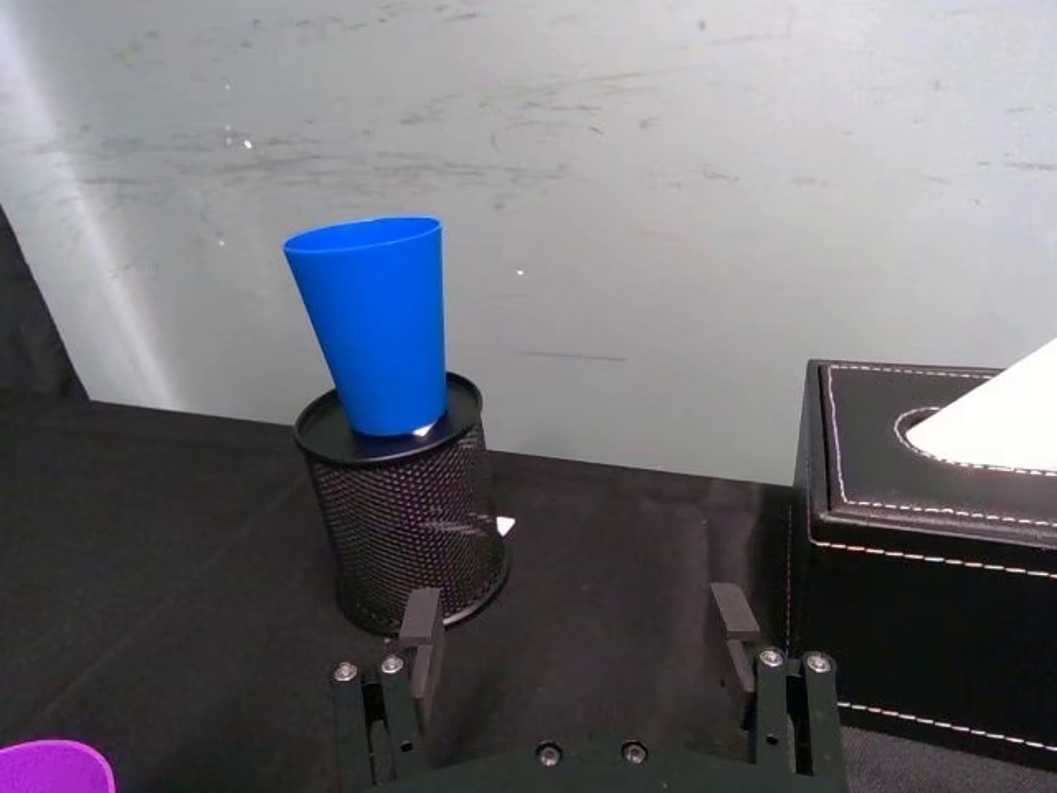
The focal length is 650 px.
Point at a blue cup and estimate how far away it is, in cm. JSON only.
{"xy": [369, 276], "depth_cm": 23.8}
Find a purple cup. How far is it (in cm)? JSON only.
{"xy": [38, 767], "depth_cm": 17.4}
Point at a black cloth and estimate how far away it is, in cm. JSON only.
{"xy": [174, 631], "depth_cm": 31.6}
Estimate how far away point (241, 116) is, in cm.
72.0
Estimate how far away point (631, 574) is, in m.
0.323
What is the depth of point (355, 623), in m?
0.309
